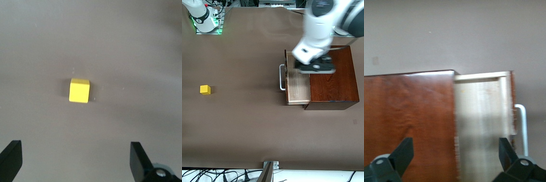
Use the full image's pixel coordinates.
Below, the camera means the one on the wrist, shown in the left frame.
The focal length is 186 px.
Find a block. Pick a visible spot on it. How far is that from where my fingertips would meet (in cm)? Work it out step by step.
Where the fingertips would meet: pixel (77, 146), depth ≈ 16.4 cm
Block: pixel (79, 91), depth ≈ 47.2 cm
Ahead = object depth - fingertip depth = 47.2 - 16.4 = 30.8 cm
Right of the fingertips ≈ -1.6 cm
Down from the fingertips ≈ -2.9 cm
Total distance = sqrt(ahead^2 + right^2 + down^2) = sqrt(30.8^2 + (-1.6)^2 + (-2.9)^2) = 31.0 cm
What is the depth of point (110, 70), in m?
0.508
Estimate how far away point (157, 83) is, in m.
0.517
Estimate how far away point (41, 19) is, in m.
0.474
